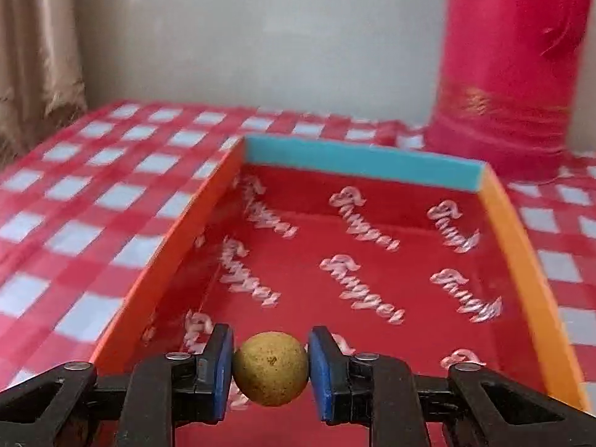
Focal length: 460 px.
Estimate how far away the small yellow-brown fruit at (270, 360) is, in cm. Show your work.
True span ≈ 2.1 cm
Opposite edges: (270, 331), (270, 407)
Span in pixels = 407 − 331 = 76 px
Distance from the camera = focal length × true span / span in pixels = 460 × 2.1 / 76 = 12.7 cm
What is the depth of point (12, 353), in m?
0.206
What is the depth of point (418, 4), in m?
0.461
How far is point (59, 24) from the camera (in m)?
0.507
